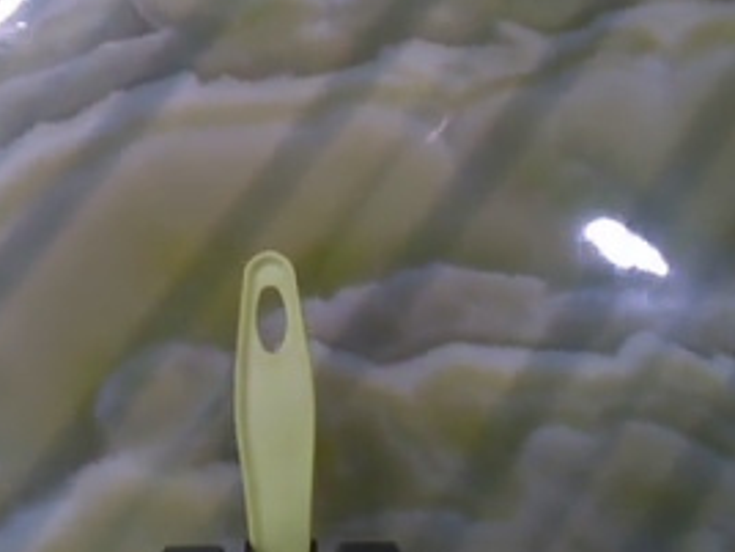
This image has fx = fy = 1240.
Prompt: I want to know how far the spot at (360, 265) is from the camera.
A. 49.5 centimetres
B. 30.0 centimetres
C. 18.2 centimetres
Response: B. 30.0 centimetres

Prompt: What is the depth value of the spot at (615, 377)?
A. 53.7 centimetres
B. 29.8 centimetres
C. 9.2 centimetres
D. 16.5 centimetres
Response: B. 29.8 centimetres

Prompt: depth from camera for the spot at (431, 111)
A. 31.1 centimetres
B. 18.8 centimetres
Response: A. 31.1 centimetres

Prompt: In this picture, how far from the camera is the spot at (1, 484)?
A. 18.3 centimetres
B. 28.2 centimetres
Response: B. 28.2 centimetres

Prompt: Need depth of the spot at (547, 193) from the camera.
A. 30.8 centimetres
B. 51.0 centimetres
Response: A. 30.8 centimetres

